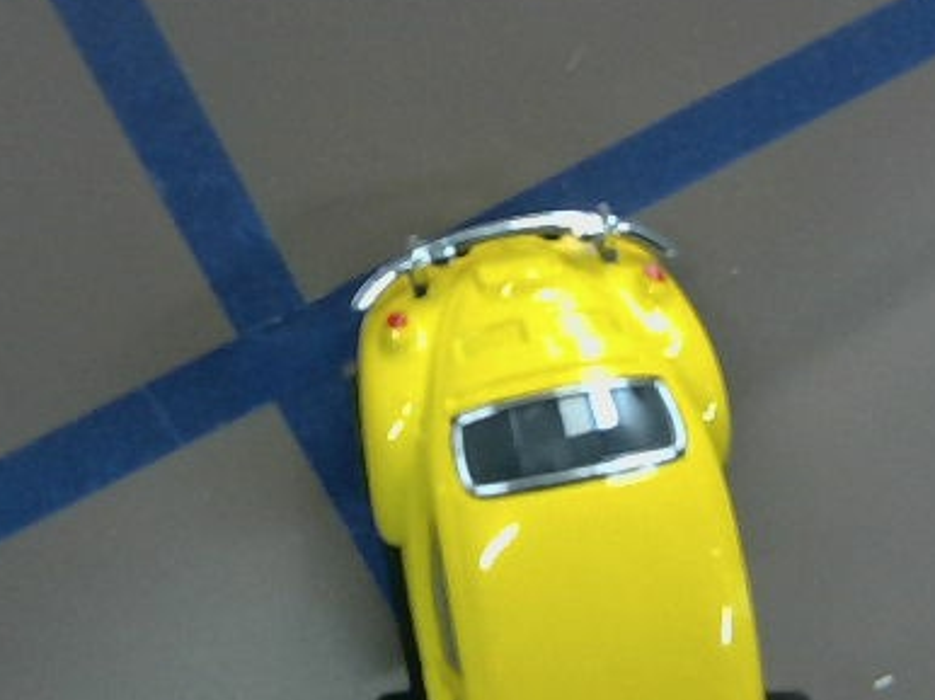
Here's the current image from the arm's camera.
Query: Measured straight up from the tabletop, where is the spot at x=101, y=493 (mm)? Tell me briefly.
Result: Relative to the tabletop, the height of the spot at x=101, y=493 is 0 millimeters.
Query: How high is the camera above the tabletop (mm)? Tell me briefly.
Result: The lens's height over the tabletop is 149 millimeters.
